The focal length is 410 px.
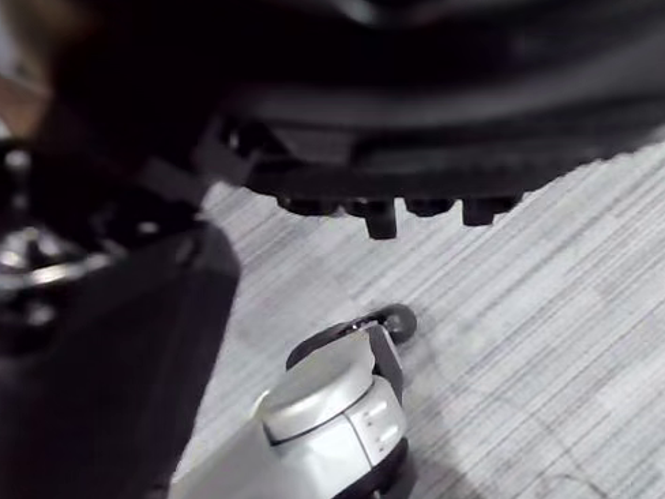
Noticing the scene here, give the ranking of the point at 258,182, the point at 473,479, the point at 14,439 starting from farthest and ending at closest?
the point at 473,479 → the point at 258,182 → the point at 14,439

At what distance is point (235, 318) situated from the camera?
62.2 centimetres

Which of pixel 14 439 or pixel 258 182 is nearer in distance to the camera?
pixel 14 439

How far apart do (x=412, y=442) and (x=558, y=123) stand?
23.00 inches

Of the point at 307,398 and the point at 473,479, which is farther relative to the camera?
the point at 473,479

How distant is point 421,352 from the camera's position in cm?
58.0

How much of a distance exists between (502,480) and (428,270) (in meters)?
0.311

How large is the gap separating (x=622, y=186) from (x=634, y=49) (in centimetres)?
65.3

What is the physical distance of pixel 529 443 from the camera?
0.540m

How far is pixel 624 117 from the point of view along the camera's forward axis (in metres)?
0.081

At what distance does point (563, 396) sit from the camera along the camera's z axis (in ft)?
1.799

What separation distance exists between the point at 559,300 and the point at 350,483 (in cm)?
45.3

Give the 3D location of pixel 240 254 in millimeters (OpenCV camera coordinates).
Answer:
(-139, 9, 639)

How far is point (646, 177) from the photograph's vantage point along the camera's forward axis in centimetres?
60.1

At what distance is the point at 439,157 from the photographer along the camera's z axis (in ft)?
0.203

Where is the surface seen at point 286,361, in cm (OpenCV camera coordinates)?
(-6.6, 16.6, 59.5)

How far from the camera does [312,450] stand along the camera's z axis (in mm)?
263

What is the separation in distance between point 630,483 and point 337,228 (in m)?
0.546

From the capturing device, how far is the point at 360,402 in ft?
0.921

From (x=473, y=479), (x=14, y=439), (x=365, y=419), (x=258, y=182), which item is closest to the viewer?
(x=14, y=439)

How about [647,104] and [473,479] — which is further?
[473,479]

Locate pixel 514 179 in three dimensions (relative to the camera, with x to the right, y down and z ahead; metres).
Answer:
(0.032, -0.012, 0.071)

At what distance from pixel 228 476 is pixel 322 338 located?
38.9 centimetres
